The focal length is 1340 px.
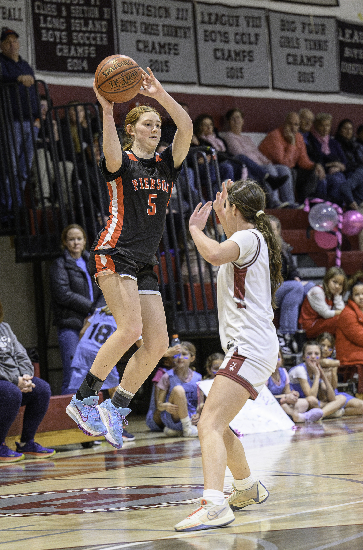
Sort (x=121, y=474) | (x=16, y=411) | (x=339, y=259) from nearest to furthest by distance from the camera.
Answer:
(x=121, y=474), (x=16, y=411), (x=339, y=259)

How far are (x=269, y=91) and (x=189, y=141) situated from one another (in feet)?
49.5

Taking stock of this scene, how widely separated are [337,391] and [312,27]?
30.7 feet

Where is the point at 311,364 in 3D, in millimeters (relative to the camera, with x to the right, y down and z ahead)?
(1297, 891, 13342)

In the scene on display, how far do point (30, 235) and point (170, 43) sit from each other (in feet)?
22.8

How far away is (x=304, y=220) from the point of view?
1907 cm

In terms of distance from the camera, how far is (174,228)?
13.7m

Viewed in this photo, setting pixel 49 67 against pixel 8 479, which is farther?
pixel 49 67

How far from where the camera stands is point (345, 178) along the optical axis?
67.5ft

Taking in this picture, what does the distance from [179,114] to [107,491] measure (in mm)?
2061

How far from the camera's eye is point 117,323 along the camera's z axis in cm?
666

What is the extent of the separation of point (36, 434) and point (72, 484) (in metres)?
3.83

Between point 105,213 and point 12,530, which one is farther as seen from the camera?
point 105,213

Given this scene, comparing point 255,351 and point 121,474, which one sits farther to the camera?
point 121,474

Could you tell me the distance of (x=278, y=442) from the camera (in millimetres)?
10611

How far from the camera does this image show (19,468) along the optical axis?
9.69 meters

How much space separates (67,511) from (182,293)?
7133 millimetres

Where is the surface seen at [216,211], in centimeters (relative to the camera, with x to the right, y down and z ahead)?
(16, -30, 631)

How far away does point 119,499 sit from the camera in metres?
6.70

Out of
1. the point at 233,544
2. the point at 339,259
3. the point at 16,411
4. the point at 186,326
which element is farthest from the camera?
the point at 339,259

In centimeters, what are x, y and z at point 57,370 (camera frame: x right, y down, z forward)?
(-150, 115, 1619)

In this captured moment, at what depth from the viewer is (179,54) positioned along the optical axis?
19.9 meters

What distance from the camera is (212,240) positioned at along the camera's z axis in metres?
5.68
